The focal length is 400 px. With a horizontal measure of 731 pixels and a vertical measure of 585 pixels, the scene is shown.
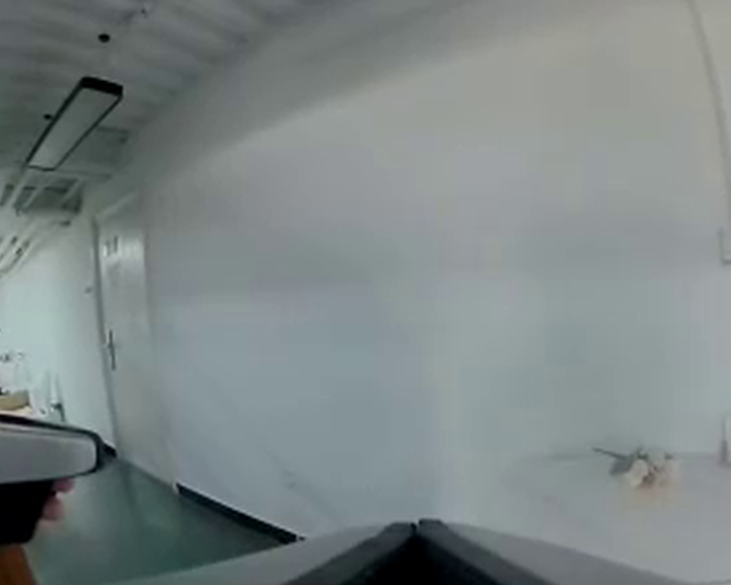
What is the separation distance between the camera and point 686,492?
0.689 m

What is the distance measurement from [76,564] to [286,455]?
4.806 feet

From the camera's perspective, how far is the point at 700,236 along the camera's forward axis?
850mm

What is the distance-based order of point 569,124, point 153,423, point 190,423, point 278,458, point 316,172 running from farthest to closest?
1. point 153,423
2. point 190,423
3. point 278,458
4. point 316,172
5. point 569,124

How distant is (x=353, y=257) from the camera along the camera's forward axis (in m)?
1.519

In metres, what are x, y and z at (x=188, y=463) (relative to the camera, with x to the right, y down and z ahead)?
(-1.159, 1.071, 2.389)

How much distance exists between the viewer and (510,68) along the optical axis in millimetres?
1147

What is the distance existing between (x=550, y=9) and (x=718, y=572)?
4.955 feet

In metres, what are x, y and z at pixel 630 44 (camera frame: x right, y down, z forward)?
(0.741, -0.739, 0.929)

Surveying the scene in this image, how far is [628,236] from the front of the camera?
3.169ft

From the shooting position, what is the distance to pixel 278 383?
179.4cm

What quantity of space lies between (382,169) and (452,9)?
24.73 inches

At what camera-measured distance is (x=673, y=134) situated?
880 millimetres

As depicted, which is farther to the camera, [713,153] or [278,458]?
[278,458]

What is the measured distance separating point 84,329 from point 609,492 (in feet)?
13.599

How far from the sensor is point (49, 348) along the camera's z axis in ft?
14.176

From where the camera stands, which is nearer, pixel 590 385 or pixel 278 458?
pixel 590 385

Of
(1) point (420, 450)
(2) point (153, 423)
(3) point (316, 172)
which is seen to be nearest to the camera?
(1) point (420, 450)

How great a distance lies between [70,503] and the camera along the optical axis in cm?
242.3

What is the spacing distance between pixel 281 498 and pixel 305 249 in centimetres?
121.4

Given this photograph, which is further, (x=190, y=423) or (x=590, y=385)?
(x=190, y=423)

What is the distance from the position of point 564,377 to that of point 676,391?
32.2 cm

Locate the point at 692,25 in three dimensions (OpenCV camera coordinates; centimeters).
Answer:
(89.1, -78.5, 82.0)
